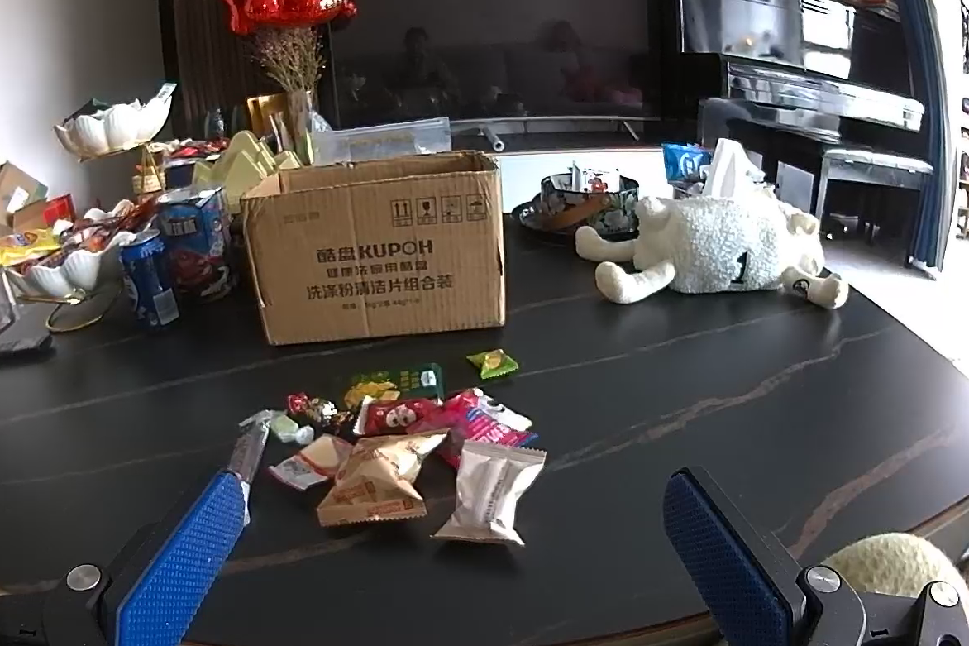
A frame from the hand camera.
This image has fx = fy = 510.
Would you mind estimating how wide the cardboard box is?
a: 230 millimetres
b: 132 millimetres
a: 230 millimetres
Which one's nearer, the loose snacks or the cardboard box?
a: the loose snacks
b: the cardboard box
a: the loose snacks
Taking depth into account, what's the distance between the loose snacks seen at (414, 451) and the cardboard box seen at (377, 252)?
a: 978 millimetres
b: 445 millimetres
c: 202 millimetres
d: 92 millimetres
c: 202 millimetres
